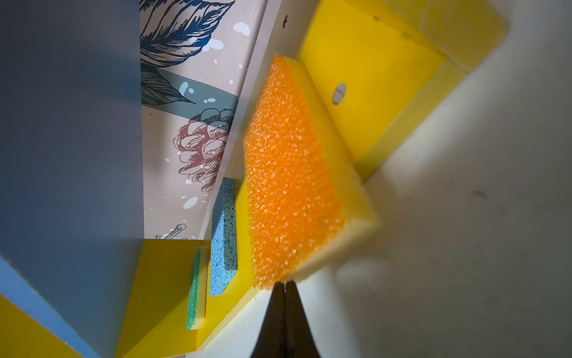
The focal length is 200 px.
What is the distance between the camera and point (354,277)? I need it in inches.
3.6 inches
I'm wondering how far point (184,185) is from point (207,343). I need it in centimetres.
38.0 centimetres
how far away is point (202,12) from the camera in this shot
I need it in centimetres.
33.4 centimetres
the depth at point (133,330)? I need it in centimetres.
34.3 centimetres
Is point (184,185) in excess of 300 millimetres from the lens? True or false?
true
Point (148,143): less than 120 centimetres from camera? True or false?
true
